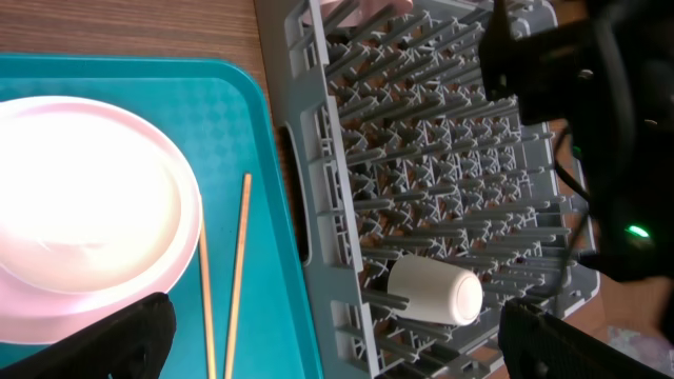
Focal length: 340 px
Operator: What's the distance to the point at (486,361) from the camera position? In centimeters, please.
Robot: That's 41.8 cm.
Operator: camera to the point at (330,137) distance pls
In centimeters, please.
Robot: Around 33.5 cm.
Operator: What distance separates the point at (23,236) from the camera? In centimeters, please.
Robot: About 25.5 cm from the camera.
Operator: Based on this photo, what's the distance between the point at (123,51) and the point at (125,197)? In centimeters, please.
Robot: Roughly 13.6 cm.
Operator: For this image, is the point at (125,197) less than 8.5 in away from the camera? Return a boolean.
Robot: false
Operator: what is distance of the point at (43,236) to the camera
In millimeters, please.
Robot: It's roughly 261 mm from the lens.
